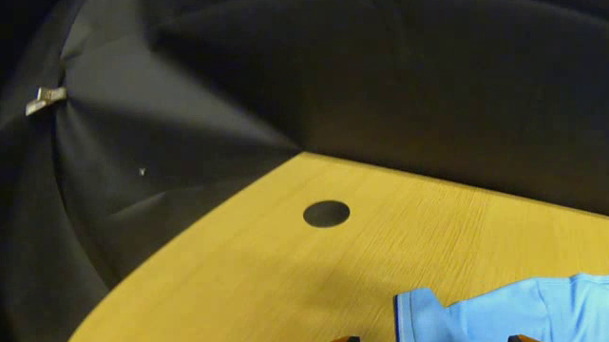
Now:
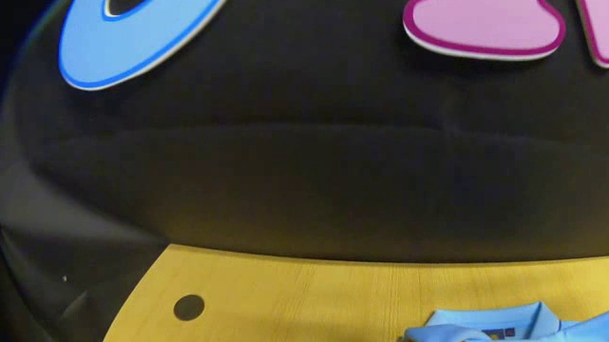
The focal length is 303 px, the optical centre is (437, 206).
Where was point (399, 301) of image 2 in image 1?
[585, 244]
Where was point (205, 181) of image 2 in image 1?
[437, 51]
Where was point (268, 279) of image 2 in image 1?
[436, 198]
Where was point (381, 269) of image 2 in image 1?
[564, 211]
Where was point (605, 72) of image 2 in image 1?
out of view
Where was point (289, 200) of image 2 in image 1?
[532, 95]
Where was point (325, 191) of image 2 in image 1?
[579, 93]
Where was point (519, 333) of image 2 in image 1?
out of view
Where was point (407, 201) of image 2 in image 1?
out of view
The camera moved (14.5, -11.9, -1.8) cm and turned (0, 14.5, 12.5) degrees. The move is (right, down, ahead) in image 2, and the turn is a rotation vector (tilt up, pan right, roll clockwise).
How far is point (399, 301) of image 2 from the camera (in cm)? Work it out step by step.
Same point in image 1: (585, 244)
Lens distortion: too large to triangulate
Depth by eye ≈ 37.0 cm
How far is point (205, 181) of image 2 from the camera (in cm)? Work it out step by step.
Same point in image 1: (437, 51)
Lens distortion: too large to triangulate
Depth by eye ≈ 24.6 cm
